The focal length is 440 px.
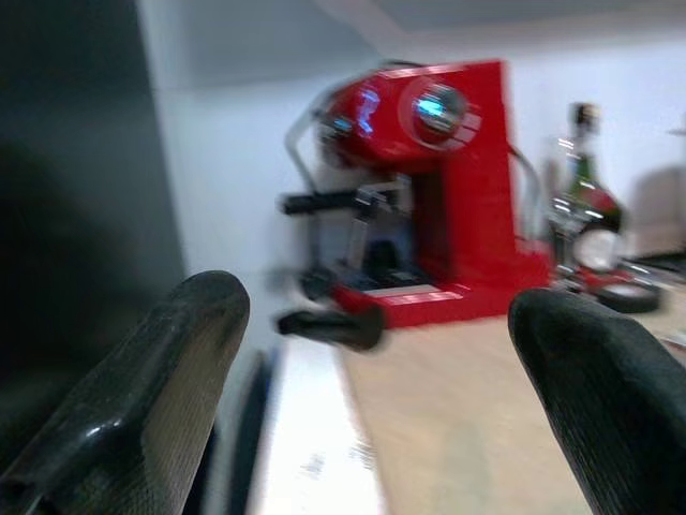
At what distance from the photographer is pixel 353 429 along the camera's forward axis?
286 mm

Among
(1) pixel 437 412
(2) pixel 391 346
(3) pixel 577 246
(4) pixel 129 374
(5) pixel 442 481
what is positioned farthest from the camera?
(3) pixel 577 246

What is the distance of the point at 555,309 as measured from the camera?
0.084 metres

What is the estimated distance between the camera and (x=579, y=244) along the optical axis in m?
0.580

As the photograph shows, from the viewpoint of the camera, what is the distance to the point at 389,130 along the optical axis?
0.450 metres

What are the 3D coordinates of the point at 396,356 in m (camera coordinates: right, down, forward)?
(0.045, 0.092, 0.402)

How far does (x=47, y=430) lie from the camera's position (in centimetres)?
5.6

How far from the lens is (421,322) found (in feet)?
1.562

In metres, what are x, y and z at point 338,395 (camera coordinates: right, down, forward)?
(-0.007, 0.107, 0.338)

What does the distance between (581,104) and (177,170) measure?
55.6 centimetres

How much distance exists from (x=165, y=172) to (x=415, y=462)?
508 millimetres

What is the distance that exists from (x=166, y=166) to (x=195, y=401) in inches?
23.11

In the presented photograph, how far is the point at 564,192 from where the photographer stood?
600 millimetres

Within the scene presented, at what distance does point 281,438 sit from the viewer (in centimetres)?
28.3

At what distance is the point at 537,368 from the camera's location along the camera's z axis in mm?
90

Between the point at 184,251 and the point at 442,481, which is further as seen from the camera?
the point at 184,251

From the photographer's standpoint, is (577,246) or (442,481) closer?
(442,481)

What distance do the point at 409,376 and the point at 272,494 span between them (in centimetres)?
16.1

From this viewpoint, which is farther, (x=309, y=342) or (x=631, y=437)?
(x=309, y=342)

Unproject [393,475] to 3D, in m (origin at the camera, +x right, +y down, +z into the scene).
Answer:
(0.026, 0.119, 0.237)

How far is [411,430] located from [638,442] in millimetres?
231

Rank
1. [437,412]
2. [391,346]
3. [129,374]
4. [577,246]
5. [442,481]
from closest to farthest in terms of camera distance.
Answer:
[129,374]
[442,481]
[437,412]
[391,346]
[577,246]

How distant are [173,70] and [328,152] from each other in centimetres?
26.4
